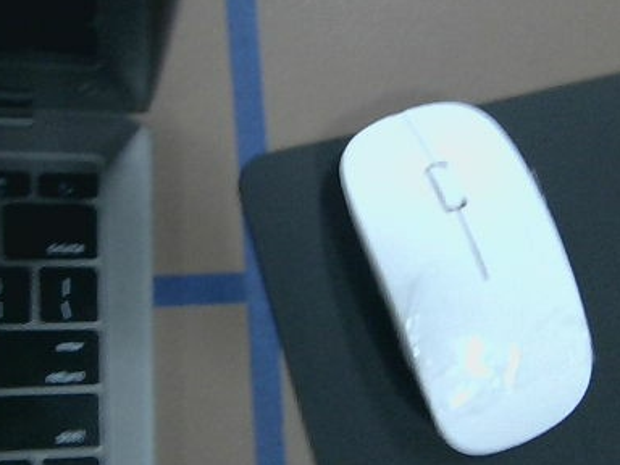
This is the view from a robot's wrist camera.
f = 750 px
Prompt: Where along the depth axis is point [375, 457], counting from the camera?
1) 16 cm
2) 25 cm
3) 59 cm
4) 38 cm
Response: 2)

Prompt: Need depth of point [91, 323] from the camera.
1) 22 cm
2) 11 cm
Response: 1)

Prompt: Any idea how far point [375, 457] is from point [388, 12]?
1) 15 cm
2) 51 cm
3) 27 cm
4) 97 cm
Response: 1)

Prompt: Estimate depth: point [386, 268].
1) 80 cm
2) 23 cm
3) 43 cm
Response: 2)

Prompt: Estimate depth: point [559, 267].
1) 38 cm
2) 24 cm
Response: 2)

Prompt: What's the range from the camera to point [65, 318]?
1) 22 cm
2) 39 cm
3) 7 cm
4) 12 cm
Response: 1)

